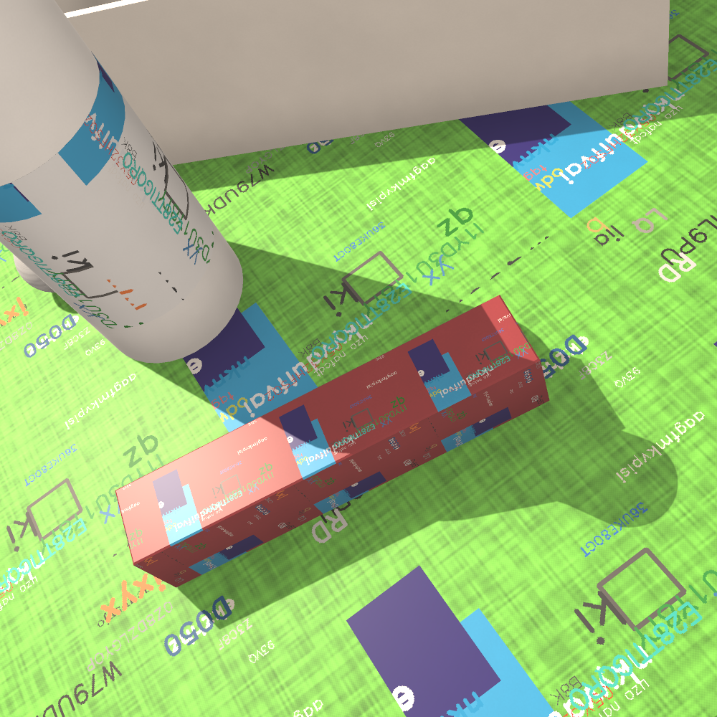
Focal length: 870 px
[request] narrower than 2 centimeters, the box at (332, 444)?
[reply] no
[request] Let me know the length of the box at (332, 444).
[reply] ~20 centimeters
[request] How far back from the lens is the box at (332, 444)?
[reply] ~38 centimeters
